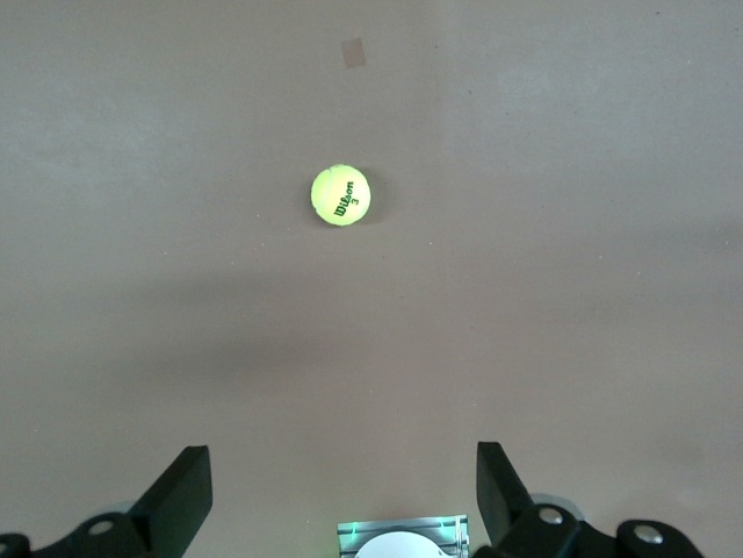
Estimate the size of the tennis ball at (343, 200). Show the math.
Real size ~ 6.5 cm
Edges: (327, 168), (353, 221)
Size in the image = sqrt((353 - 327)**2 + (221 - 168)**2) = 59 px
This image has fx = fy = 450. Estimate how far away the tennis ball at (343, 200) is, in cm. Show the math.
Depth = focal length * real size / size in the image = 450 * 6.5 / 59 = 49.6 cm
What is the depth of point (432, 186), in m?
0.55
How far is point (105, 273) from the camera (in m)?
0.58
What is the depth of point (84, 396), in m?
0.63
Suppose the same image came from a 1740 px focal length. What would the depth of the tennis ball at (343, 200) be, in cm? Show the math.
Depth = focal length * real size / size in the image = 1740 * 6.5 / 59 = 191.7 cm
